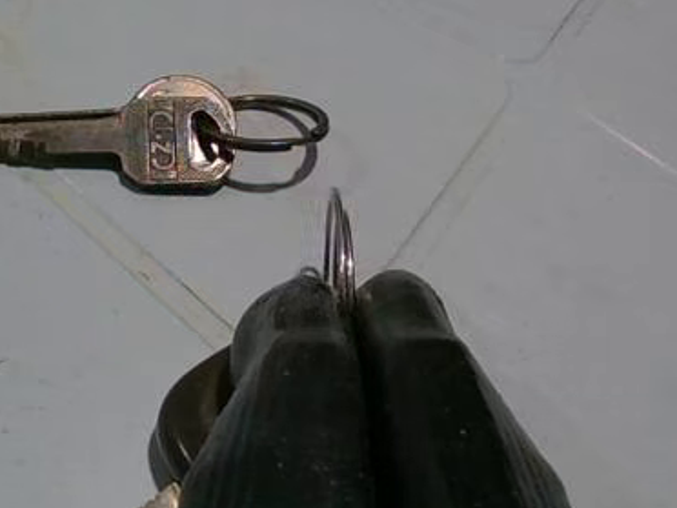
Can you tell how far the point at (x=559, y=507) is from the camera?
Around 0.062 meters.
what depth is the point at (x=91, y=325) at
Around 0.111 meters.
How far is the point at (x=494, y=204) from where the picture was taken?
Around 0.149 meters.
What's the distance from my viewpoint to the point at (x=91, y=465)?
Around 0.097 meters.
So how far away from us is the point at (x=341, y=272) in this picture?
Around 0.118 meters.
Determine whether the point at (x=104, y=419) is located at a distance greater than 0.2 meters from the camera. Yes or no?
No.
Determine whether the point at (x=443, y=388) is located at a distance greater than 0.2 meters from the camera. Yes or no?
No.
